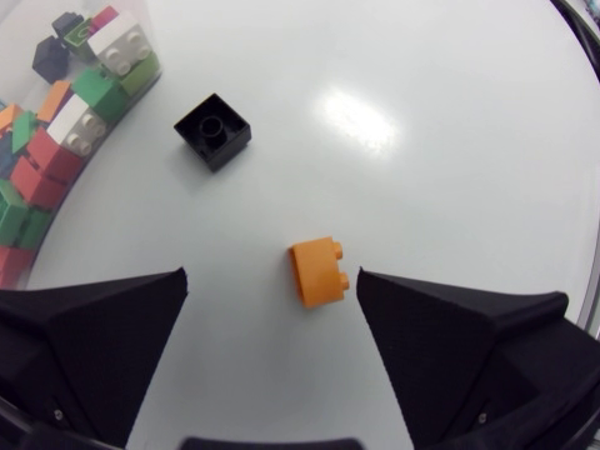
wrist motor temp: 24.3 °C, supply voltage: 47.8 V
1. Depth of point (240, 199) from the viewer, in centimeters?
Approximately 16.3 cm
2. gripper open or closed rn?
Open
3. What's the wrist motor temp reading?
The wrist motor temperature is 24.3 °C.
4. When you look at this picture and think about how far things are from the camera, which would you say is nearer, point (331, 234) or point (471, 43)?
Point (331, 234)
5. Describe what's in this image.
A wrist-camera view shows two black gripper fingers over a white surface with a couple of loose toy bricks and a clear container of colorful bricks at the upper left.
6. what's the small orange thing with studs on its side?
A toy building brick
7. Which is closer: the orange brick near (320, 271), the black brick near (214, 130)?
The orange brick
